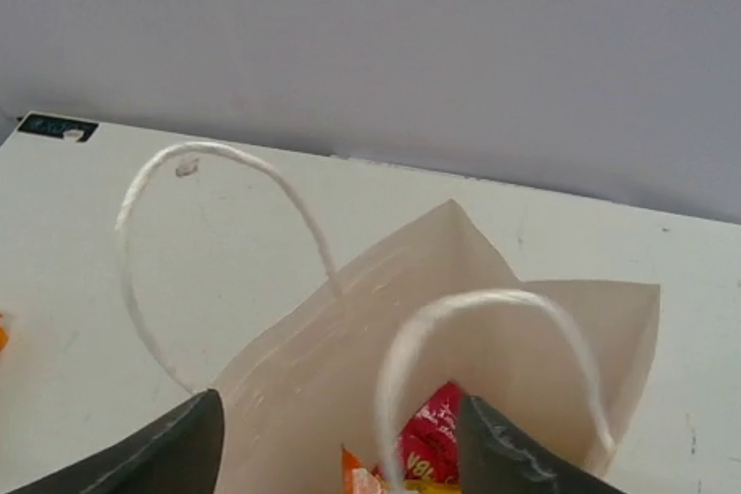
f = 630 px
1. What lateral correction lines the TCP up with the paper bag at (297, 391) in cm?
Left 2.7 cm
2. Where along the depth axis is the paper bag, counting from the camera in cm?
Roughly 30.4 cm
